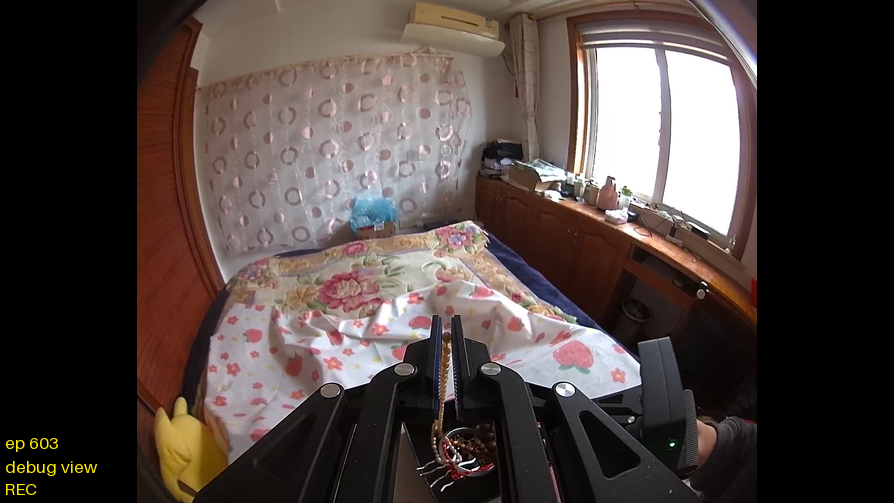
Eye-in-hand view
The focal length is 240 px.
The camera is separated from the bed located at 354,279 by 1.01 m.
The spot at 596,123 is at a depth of 1.38 m.
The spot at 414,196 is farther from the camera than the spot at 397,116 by 0.38 m.
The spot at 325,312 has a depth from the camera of 0.80 m.
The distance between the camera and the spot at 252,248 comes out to 1.50 m.
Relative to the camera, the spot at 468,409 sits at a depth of 0.07 m.
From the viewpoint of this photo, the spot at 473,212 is 2.29 m away.
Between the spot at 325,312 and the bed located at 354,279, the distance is 0.25 m.
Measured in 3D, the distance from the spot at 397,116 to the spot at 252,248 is 1.61 m.
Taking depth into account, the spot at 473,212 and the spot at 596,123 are 1.44 m apart.
